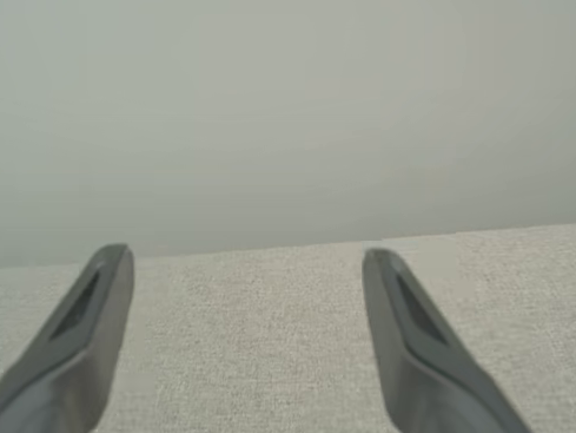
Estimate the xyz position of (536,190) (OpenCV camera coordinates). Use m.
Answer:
(0.254, -0.027, 0.623)

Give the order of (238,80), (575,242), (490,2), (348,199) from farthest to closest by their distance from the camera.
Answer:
(348,199), (238,80), (490,2), (575,242)

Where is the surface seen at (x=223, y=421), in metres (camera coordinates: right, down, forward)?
(-0.033, 0.102, 0.285)

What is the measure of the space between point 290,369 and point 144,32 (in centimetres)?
39.6

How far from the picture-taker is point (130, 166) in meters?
0.646

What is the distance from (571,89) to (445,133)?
4.67 inches

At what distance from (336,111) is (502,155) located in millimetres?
173

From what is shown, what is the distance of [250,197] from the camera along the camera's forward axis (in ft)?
2.139

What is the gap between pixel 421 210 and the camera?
64.5cm

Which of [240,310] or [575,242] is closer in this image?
[240,310]

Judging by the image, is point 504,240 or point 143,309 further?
point 504,240

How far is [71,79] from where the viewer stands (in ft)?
1.962

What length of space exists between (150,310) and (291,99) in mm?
296

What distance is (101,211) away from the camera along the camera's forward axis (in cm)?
68.0

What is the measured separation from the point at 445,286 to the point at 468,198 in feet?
0.900

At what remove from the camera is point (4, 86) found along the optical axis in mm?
608

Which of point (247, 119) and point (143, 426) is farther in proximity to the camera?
point (247, 119)

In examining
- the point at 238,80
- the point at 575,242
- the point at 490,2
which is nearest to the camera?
the point at 575,242

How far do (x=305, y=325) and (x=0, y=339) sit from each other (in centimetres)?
20.0

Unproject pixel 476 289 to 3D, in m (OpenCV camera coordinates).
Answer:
(0.116, 0.046, 0.374)

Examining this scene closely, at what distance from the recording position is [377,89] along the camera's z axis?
1.906ft

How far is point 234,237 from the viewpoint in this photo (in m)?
0.681

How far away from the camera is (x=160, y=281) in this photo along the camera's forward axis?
1.374 ft
